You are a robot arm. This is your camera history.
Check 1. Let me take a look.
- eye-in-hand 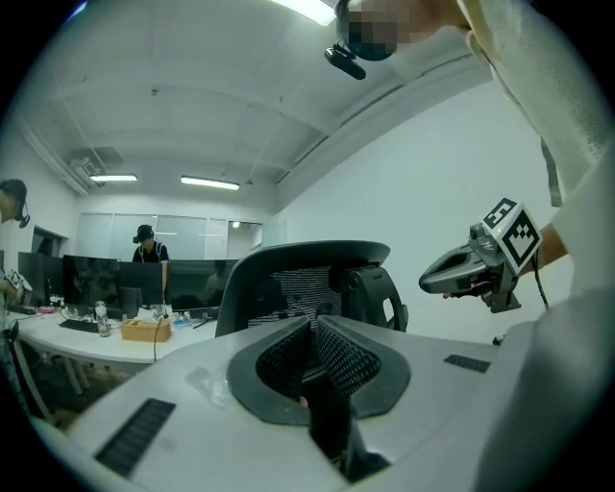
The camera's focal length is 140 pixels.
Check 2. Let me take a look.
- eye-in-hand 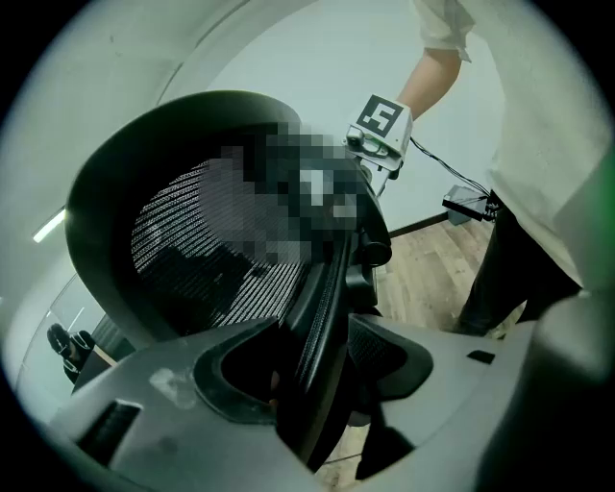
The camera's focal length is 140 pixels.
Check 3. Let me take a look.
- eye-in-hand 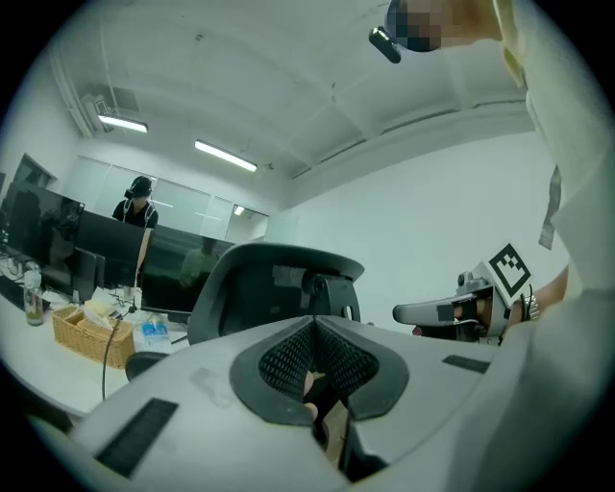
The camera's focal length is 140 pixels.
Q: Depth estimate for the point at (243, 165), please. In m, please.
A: 2.26 m.
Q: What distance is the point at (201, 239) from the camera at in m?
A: 0.59 m.
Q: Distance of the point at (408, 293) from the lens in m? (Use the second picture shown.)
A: 0.95 m.
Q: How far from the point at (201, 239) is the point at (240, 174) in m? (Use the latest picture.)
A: 2.97 m.
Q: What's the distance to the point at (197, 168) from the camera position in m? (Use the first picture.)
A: 2.69 m.
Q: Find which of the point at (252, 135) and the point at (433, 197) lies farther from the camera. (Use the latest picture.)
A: The point at (252, 135).
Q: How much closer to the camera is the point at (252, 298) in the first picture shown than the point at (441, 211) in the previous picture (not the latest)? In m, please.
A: 1.02 m.
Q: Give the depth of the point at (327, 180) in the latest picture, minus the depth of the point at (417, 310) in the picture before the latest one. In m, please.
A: 1.98 m.
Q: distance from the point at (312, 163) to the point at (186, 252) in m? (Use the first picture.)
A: 3.25 m.
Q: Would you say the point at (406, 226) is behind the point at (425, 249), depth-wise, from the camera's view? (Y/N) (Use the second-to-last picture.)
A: Y.
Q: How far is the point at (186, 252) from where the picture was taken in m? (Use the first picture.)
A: 2.51 m.
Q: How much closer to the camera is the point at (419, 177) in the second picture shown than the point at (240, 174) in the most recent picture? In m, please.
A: 1.84 m.
